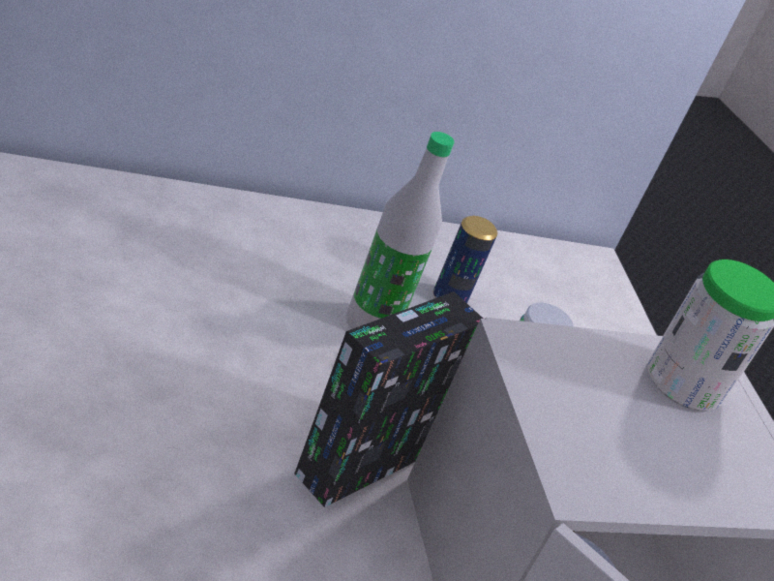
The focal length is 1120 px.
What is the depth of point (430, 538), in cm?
123.8
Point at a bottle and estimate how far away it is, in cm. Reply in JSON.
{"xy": [402, 240], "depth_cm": 140.4}
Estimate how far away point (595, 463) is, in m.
1.051
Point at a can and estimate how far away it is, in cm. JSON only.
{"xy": [466, 258], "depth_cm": 155.3}
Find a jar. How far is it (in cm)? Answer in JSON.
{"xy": [714, 335], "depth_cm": 110.0}
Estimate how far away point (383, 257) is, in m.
1.428
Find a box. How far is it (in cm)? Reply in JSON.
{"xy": [384, 396], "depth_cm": 117.3}
